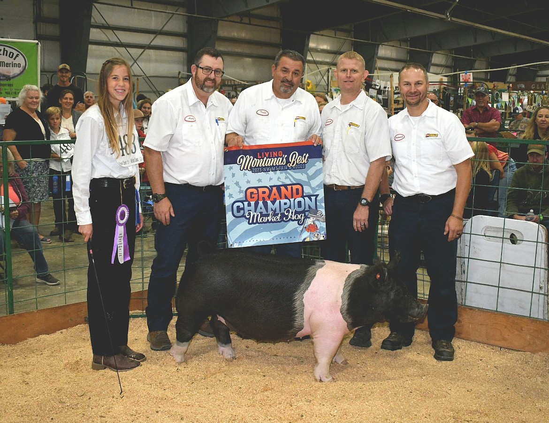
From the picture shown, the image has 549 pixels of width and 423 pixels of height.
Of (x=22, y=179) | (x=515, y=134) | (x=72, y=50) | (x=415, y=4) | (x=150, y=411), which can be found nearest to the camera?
(x=150, y=411)

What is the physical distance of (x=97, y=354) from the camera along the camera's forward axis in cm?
327

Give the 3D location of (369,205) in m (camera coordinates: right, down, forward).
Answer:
(0.63, -0.04, 3.52)

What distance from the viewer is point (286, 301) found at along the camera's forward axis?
317cm

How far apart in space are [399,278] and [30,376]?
2.33 m

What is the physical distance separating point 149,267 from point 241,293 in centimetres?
238

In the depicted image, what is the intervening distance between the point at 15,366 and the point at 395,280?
2446mm

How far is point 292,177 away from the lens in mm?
3518

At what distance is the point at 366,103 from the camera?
3477 mm

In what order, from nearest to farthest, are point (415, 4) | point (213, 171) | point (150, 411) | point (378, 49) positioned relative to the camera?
point (150, 411), point (213, 171), point (415, 4), point (378, 49)

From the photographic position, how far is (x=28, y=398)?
9.74ft

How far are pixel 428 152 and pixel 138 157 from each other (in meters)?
1.79

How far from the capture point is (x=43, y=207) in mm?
8742

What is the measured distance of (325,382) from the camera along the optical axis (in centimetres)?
321

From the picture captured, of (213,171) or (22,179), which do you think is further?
(22,179)

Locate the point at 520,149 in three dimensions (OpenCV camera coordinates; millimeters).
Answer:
(2830, -715, 6094)

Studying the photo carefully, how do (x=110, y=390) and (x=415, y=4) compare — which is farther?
(x=415, y=4)

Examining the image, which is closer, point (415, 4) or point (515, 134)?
point (515, 134)

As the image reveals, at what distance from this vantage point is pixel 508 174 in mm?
5148

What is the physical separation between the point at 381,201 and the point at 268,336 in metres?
1.28

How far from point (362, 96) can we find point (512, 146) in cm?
381

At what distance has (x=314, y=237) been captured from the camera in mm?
3564

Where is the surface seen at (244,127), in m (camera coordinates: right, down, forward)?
(-0.20, -0.57, 3.57)
